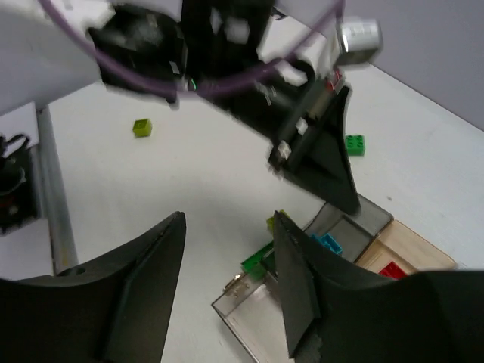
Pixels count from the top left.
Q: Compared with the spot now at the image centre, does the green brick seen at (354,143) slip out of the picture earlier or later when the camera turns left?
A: Earlier
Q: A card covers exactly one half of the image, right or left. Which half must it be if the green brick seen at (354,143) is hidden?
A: Right
